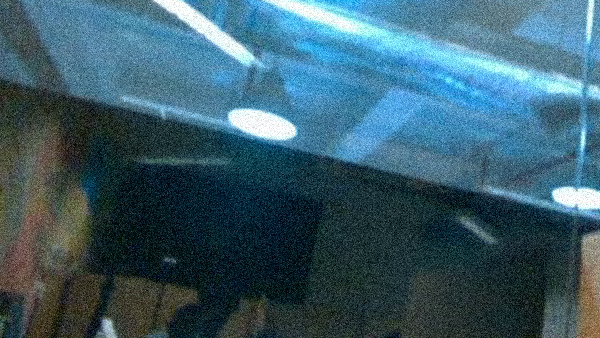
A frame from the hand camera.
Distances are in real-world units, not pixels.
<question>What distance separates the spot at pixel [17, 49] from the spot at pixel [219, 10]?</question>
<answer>Approx. 0.49m</answer>
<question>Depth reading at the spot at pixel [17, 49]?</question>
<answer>Approx. 1.62m</answer>
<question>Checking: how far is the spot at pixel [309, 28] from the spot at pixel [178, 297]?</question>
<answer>Approx. 0.75m</answer>
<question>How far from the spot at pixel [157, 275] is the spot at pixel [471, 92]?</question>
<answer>Approx. 0.95m</answer>
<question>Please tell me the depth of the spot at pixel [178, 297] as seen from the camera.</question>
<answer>Approx. 1.49m</answer>
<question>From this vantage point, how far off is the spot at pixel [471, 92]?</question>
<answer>Approx. 1.67m</answer>
